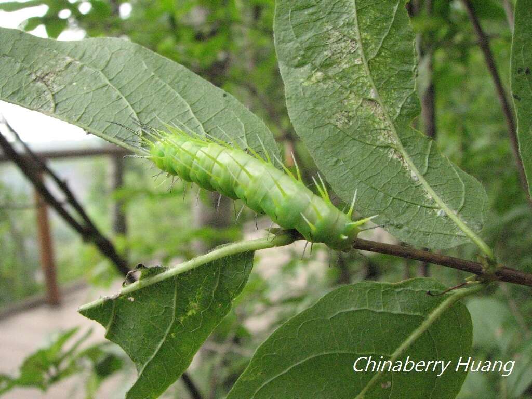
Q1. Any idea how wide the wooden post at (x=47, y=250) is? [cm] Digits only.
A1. 9.0

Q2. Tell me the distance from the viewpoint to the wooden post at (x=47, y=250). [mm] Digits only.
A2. 4543

